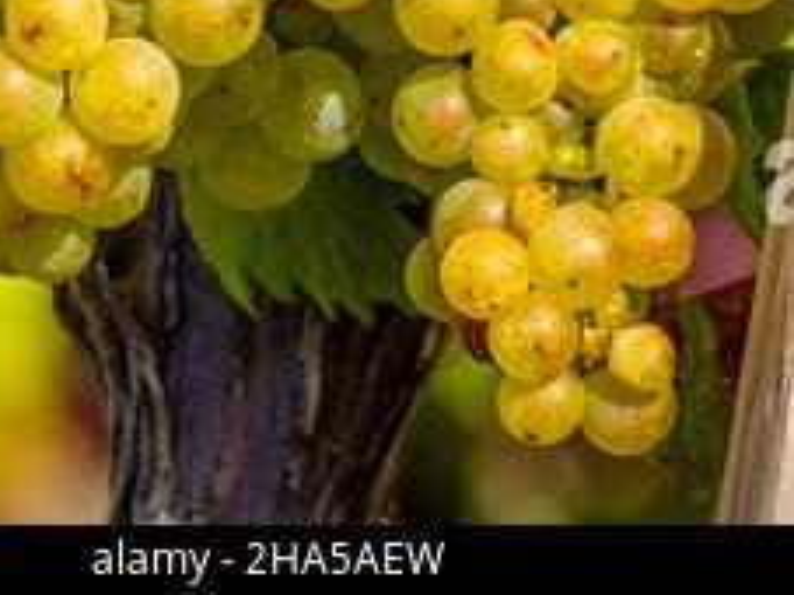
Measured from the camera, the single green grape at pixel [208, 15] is 63 cm away.
